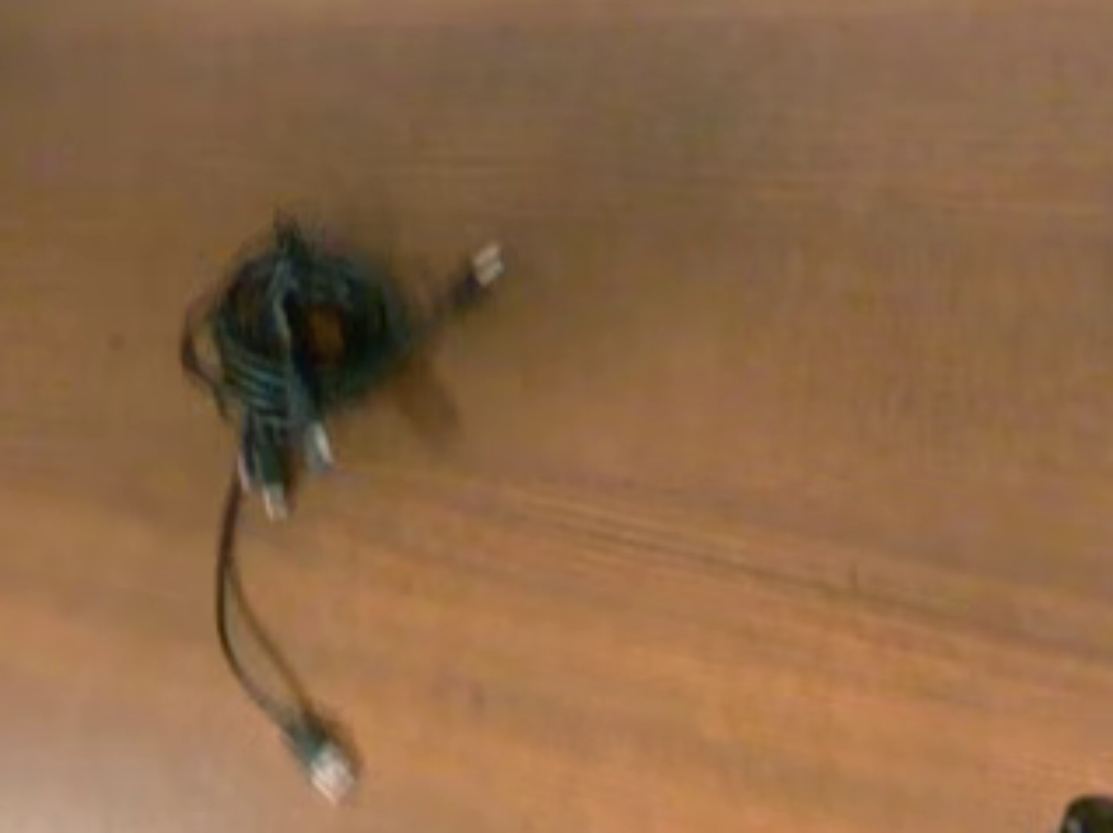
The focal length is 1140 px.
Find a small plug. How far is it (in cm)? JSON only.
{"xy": [316, 743], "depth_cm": 44.2}
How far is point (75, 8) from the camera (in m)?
0.672
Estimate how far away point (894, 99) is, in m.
0.462
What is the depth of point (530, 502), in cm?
45.0
